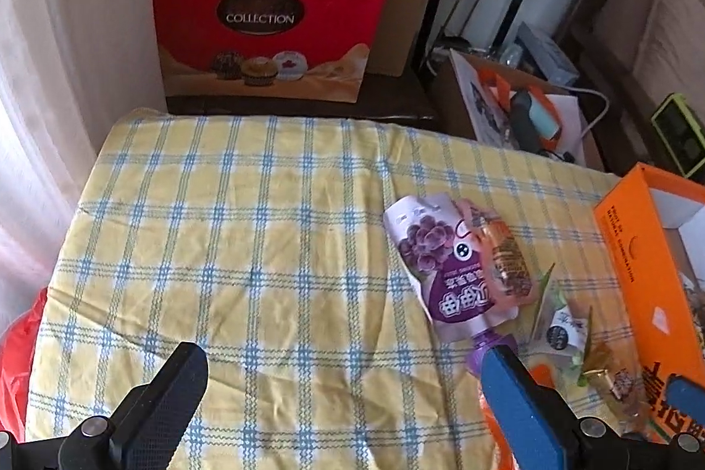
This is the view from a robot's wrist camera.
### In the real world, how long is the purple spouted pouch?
3.7 inches.

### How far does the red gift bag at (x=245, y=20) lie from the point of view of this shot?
17.1 inches.

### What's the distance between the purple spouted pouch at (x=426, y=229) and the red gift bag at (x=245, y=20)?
15.7 inches.

